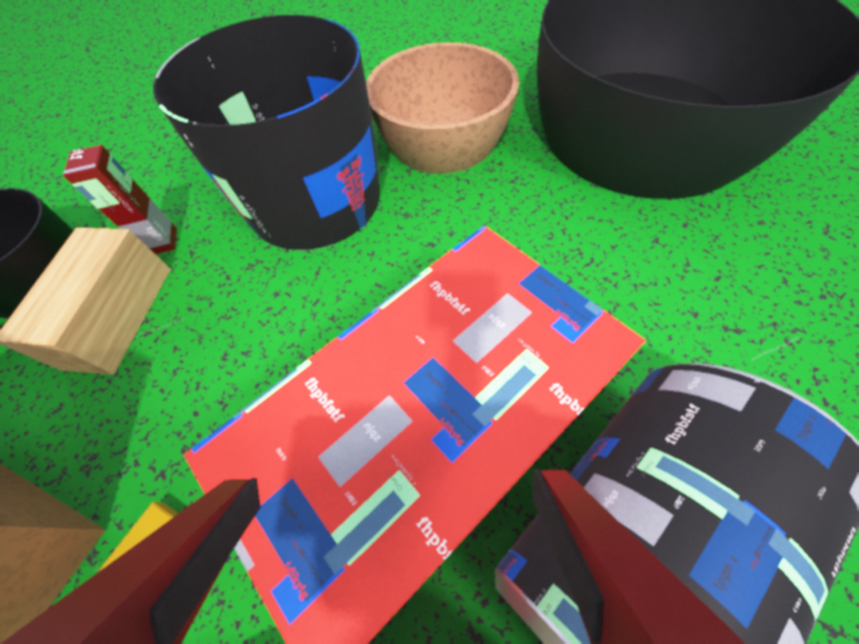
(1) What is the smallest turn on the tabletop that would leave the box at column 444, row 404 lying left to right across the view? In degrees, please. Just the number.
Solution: 42
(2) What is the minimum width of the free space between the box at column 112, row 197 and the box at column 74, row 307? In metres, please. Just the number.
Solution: 0.01
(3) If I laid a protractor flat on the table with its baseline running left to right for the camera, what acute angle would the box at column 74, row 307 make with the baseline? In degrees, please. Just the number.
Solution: 84
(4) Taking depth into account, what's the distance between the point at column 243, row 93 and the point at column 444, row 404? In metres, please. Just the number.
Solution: 0.25
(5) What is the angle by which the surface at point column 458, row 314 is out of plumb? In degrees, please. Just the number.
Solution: 90
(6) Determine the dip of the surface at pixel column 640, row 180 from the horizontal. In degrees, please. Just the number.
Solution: 72
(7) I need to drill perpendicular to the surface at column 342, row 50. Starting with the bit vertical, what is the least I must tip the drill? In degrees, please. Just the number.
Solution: 89
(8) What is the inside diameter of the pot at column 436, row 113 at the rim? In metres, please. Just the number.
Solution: 0.10
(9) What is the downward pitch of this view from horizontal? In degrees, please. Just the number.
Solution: 60
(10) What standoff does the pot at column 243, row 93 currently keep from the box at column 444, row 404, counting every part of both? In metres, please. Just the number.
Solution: 0.08
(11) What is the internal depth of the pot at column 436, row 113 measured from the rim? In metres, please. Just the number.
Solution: 0.04
